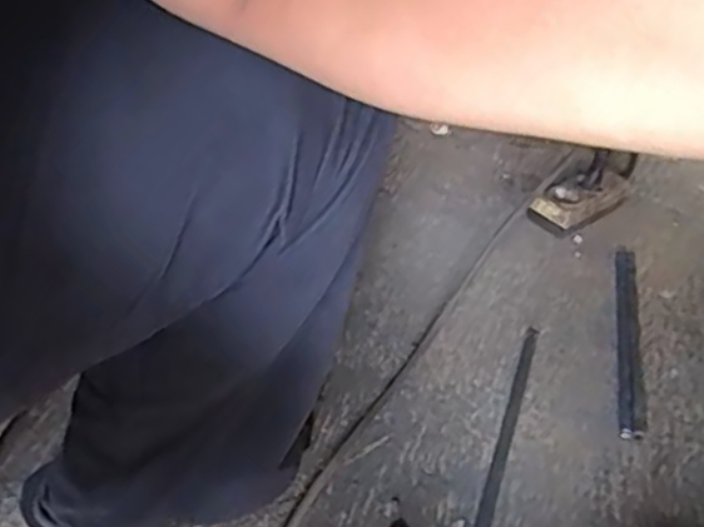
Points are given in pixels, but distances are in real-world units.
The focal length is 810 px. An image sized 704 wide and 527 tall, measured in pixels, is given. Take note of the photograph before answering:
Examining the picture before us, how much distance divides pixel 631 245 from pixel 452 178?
252mm

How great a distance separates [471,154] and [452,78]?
923 mm

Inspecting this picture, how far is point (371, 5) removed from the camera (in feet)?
0.904

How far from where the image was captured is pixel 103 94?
0.363m

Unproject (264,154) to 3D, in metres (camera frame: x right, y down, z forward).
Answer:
(-0.040, -0.050, 0.374)

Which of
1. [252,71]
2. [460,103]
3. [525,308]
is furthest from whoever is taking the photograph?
[525,308]

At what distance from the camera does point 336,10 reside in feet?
0.942

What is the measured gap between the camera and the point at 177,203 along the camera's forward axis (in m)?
0.381

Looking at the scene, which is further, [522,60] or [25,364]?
[25,364]

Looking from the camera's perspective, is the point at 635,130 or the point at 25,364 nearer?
the point at 635,130

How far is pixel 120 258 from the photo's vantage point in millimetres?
391

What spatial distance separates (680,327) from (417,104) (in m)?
0.704

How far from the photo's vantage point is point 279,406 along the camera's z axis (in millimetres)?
528

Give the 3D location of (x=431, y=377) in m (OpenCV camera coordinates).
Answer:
(0.080, 0.115, 0.815)

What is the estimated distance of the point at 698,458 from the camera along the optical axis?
750 millimetres

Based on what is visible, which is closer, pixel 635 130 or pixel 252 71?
pixel 635 130

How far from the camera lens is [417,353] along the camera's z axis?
0.841m

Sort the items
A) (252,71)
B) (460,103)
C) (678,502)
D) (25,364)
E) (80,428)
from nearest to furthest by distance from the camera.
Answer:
(460,103) → (252,71) → (25,364) → (80,428) → (678,502)

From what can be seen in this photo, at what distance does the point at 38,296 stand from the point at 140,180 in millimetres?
76

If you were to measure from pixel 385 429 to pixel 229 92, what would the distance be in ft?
1.531

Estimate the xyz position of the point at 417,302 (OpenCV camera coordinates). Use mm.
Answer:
(73, 43, 899)

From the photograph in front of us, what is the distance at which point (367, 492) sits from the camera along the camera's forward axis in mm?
698

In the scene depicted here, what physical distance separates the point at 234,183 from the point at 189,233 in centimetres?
3.5
